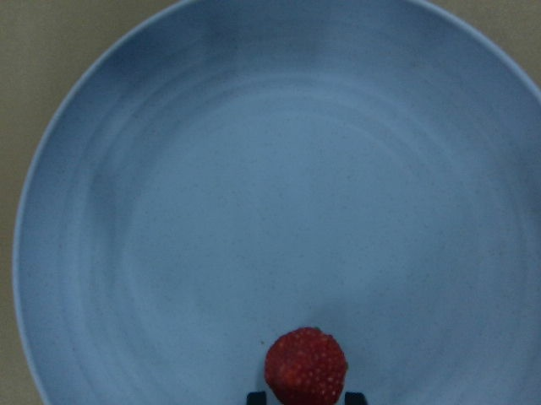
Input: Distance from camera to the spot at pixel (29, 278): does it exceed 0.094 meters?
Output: yes
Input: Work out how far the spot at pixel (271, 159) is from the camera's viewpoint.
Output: 17.2 centimeters
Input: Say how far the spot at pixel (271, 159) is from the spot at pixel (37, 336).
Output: 12.2 centimeters
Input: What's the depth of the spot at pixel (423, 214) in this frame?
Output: 16.3 centimeters
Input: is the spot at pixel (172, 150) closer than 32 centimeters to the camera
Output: yes
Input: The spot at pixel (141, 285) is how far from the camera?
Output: 17.8 centimeters
